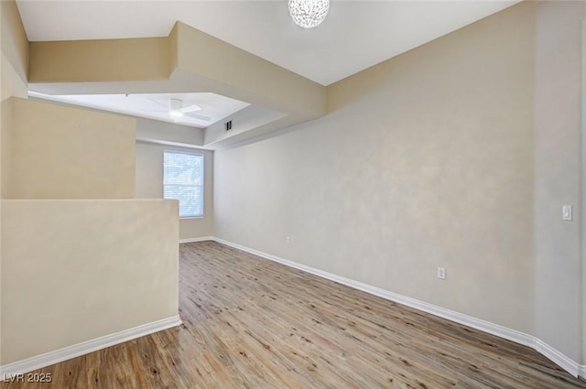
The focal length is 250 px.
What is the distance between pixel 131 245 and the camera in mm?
2287

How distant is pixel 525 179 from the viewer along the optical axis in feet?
7.18

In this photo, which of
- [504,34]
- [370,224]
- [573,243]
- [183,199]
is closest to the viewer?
[573,243]

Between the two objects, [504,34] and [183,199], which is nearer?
[504,34]

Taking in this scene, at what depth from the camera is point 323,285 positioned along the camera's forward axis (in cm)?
366

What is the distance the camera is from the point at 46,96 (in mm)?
4547

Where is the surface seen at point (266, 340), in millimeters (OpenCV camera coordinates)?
(-233, 1299, 2260)

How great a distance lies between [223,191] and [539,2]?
6268 mm

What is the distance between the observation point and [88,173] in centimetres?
257

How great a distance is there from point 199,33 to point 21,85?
175 cm

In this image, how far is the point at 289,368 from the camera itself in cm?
189

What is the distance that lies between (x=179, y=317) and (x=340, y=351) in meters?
1.68

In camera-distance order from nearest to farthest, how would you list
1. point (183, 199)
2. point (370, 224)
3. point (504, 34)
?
point (504, 34) → point (370, 224) → point (183, 199)

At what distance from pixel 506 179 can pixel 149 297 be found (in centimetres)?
346

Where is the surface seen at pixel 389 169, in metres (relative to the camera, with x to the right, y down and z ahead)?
(1.21, -0.31, 3.18)

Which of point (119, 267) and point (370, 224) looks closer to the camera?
point (119, 267)

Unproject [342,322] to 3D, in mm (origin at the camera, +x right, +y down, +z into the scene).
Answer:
(509, 1308, 2584)

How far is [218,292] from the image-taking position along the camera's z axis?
3.35 meters

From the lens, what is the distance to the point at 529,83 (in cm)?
217

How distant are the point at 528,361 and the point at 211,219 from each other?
6755mm

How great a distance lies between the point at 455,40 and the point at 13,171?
14.3 feet

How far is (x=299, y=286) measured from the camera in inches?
142

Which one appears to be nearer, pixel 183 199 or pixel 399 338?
pixel 399 338
